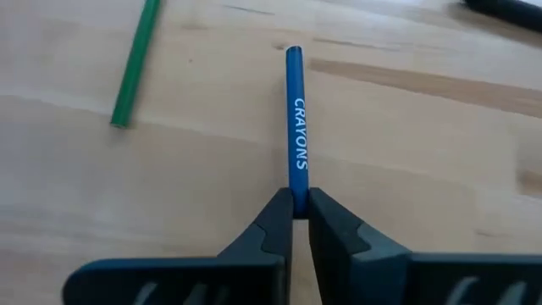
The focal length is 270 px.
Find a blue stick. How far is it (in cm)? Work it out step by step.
Position in the image: (298, 149)
Opposite edges: (294, 46), (300, 218)
Size in pixels = √((300 - 294)² + (218 - 46)²) = 172 px
True size ≈ 7.4 cm
Depth = focal length × true size / size in pixels = 270 × 7.4 / 172 = 11.6 cm
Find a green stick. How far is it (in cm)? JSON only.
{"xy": [121, 115], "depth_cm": 12.4}
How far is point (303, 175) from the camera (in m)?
0.105
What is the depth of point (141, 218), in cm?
11.8
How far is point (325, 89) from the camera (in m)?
0.139
